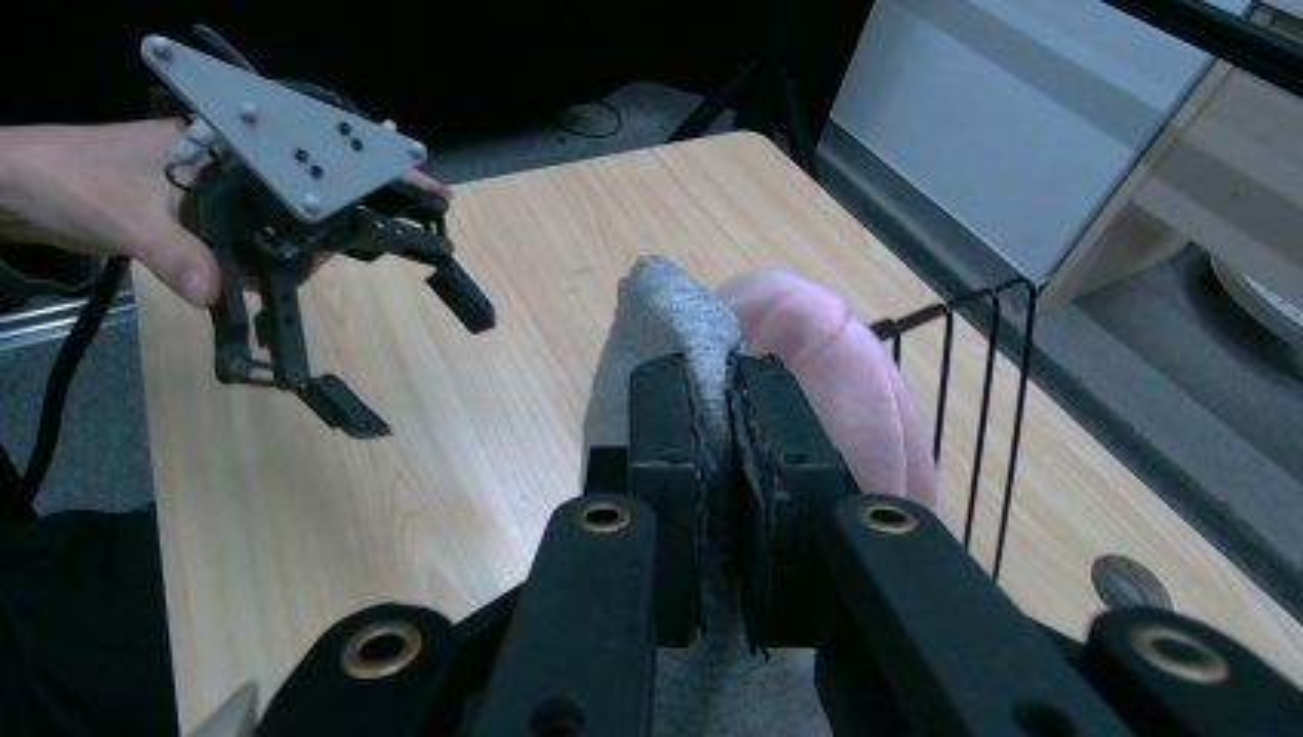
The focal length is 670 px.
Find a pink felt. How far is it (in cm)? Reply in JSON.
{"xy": [803, 330], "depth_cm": 25.8}
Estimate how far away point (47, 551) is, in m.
0.410
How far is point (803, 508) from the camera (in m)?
0.077
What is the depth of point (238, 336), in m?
0.268
